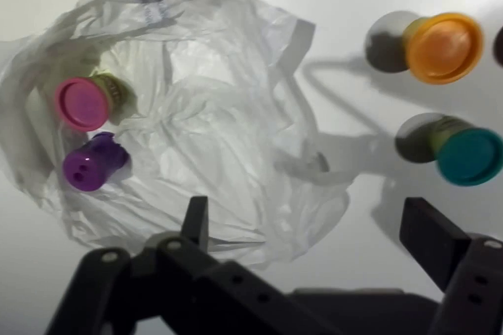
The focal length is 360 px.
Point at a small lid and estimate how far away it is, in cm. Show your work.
Pixel: (444, 52)
Edges: (444, 13), (444, 83)
Span in pixels = 83 - 13 = 70 px
True span ≈ 5.0 cm
Depth = focal length · true span / span in pixels = 360 · 5.0 / 70 = 25.7 cm
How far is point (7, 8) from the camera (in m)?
0.362
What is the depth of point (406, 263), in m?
0.418
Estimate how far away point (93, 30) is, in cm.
29.3
